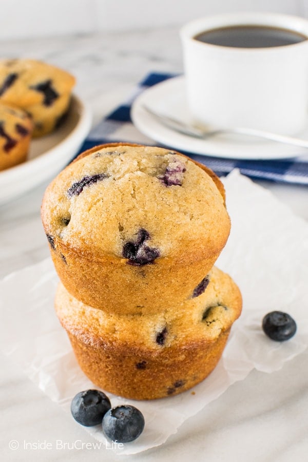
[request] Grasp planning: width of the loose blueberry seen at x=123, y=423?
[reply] 0.016 meters.
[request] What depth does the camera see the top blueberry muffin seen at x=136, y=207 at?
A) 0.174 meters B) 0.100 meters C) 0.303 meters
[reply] C
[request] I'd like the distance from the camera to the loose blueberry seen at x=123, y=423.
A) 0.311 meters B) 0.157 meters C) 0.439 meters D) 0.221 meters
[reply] A
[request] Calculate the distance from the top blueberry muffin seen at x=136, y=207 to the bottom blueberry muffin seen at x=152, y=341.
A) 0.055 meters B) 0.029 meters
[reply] A
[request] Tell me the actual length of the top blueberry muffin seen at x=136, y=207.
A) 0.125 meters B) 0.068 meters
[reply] B
